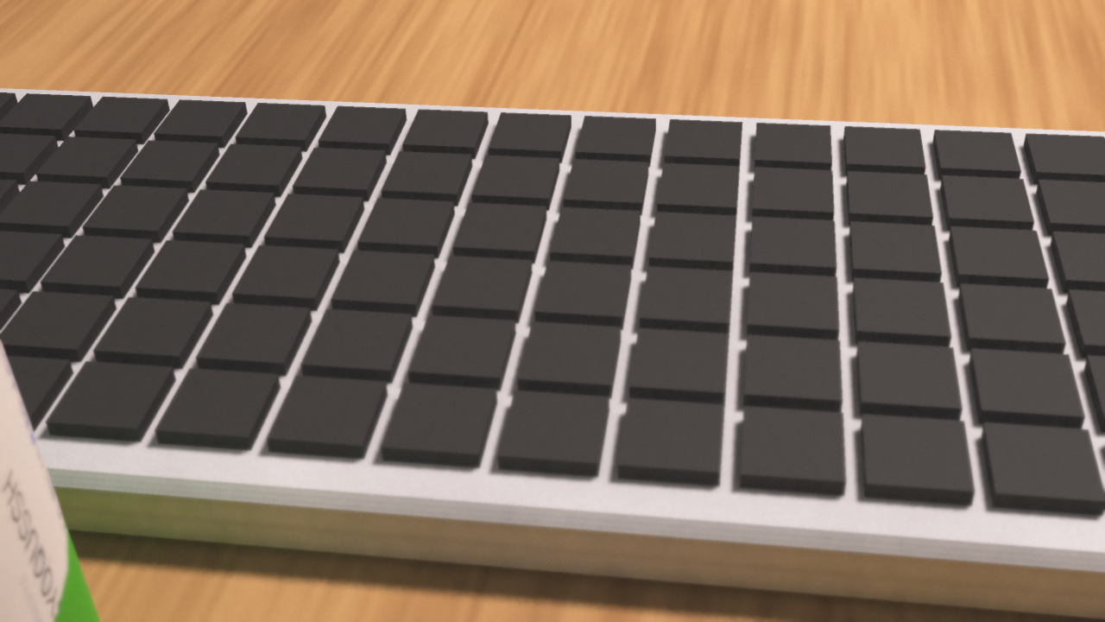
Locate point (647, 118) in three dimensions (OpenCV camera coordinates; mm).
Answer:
(21, -43, 296)

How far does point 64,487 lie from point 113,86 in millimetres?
169

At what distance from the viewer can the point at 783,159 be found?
28.0 centimetres

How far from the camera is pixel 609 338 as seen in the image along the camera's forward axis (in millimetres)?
233

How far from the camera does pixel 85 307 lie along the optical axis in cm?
24.6

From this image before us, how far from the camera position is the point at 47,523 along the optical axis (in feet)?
0.52

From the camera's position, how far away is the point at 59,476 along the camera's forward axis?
0.707ft

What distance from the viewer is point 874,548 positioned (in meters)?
0.20

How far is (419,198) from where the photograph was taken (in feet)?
0.90

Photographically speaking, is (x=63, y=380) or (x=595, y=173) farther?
(x=595, y=173)

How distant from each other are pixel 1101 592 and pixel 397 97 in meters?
0.21

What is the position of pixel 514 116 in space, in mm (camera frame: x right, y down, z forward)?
(-8, -44, 299)

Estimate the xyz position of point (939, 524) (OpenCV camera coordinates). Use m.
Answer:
(0.058, 0.032, 0.200)

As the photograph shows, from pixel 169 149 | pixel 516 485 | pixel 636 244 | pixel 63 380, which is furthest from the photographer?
pixel 169 149

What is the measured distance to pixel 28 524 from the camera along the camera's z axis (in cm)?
15.1

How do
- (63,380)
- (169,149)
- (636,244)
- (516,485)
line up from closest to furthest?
(516,485) < (63,380) < (636,244) < (169,149)

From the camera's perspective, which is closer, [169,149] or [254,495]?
[254,495]

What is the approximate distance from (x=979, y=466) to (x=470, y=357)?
0.09 meters

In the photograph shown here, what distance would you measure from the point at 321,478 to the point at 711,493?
62mm

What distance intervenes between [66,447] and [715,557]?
0.352 feet

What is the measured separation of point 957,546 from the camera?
197 mm

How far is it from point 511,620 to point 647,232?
0.296 ft

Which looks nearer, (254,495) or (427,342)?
(254,495)
